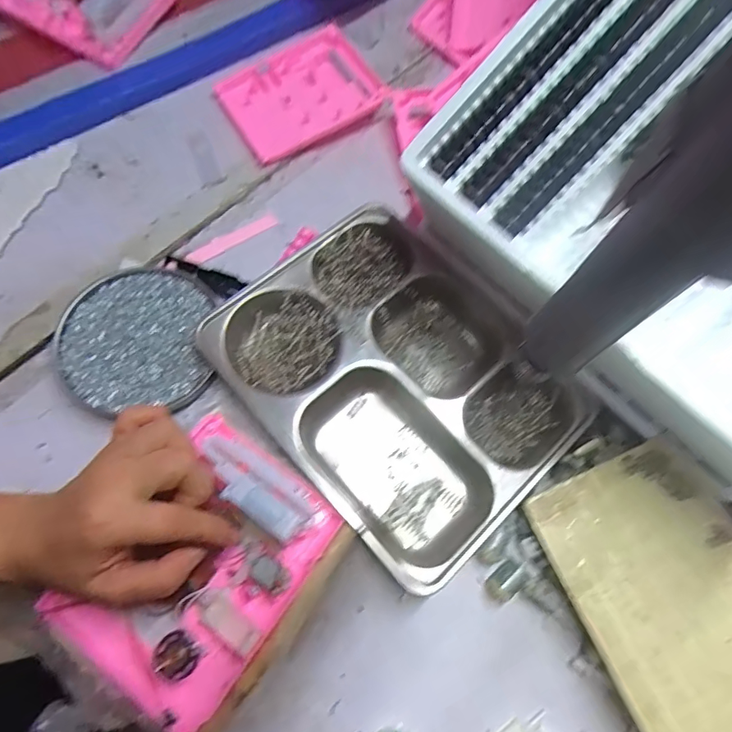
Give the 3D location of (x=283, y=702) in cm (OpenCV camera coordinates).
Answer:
(-5.8, 23.5, 33.0)

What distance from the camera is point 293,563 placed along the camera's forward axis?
34.2 centimetres

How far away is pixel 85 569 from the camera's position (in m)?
0.270

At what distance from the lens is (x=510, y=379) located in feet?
1.321

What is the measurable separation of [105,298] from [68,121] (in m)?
0.229

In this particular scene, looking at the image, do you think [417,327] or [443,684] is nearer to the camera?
[443,684]

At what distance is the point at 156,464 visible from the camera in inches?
11.16

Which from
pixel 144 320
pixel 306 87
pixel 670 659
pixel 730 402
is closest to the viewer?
pixel 730 402

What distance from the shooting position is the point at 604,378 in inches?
15.83

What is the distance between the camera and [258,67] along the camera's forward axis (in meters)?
0.535

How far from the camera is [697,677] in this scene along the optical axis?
1.045ft

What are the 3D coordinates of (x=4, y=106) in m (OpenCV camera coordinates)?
(-0.383, -0.275, 0.501)

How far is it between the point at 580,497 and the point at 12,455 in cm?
44.9

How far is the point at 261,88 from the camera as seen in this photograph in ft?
1.767

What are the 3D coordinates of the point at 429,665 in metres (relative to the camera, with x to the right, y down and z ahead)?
(0.047, 0.220, 0.349)

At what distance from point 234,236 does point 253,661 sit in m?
0.364

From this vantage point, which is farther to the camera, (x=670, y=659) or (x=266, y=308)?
(x=266, y=308)

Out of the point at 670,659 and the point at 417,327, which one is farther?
the point at 417,327

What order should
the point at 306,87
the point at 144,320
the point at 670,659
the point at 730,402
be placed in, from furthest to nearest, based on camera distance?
1. the point at 306,87
2. the point at 144,320
3. the point at 670,659
4. the point at 730,402

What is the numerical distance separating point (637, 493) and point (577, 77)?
0.997 ft

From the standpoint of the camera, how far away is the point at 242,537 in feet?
1.121

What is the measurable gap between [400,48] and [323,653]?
2.124ft

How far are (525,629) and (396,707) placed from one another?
111 mm
